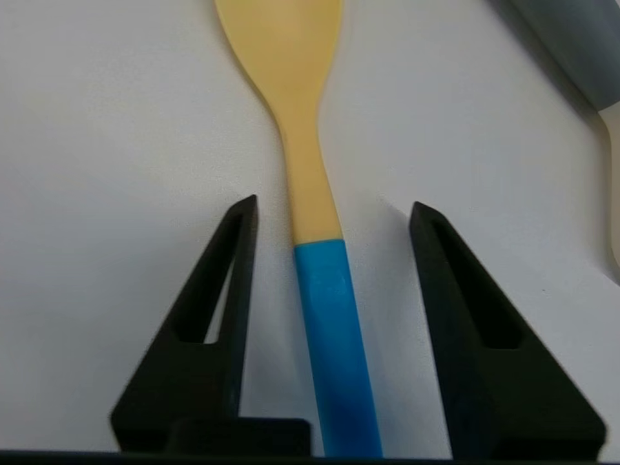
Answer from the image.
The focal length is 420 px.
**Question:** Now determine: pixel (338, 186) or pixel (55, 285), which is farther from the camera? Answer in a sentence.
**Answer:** That would be pixel (338, 186).

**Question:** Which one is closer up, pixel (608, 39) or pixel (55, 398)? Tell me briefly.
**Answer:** Should be pixel (55, 398).

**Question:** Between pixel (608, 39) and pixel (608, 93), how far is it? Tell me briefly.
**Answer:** About 1.9 centimeters apart.

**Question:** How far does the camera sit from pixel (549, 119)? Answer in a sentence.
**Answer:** The depth is 16.9 centimeters.

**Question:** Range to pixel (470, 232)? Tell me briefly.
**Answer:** 15.3 centimeters or so.

